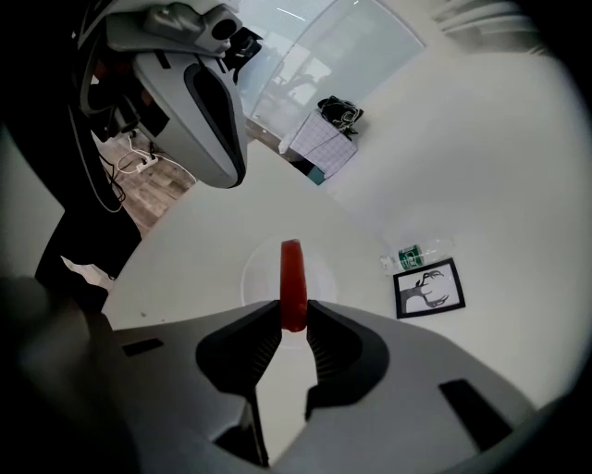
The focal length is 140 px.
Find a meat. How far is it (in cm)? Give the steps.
Location: (292, 277)
Edges: (280, 285), (305, 285)
Apparent size = 305 - 280 = 25 px
Physical size ~ 2.0 cm
Distance from the camera = focal length * physical size / apparent size = 140 * 2.0 / 25 = 11.2 cm
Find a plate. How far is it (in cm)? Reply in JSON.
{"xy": [255, 271], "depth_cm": 17.4}
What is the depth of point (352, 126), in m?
1.35
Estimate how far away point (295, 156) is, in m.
1.56
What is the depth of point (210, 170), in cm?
7.4
